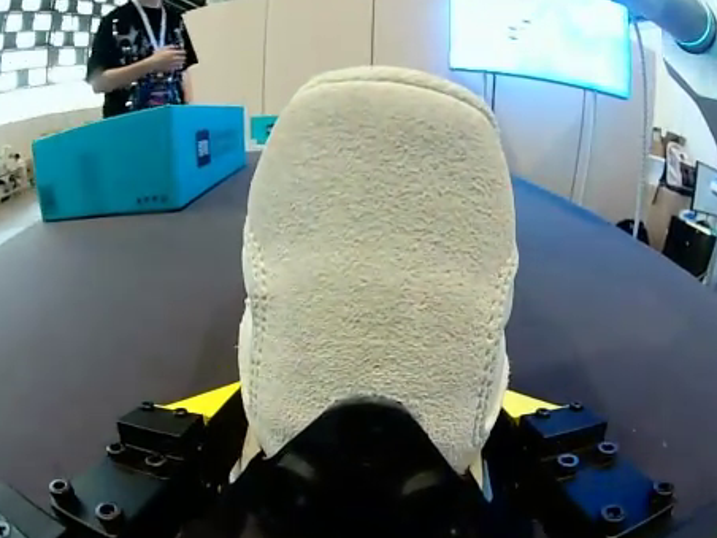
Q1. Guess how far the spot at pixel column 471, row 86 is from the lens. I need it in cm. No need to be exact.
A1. 185 centimetres

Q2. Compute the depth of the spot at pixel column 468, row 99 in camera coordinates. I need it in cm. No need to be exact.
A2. 7 centimetres

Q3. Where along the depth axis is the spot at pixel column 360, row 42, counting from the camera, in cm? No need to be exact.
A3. 186 centimetres

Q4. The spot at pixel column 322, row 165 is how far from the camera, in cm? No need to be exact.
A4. 7 centimetres

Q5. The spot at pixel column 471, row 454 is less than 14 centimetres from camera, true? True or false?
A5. True

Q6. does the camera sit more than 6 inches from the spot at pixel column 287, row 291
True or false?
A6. False

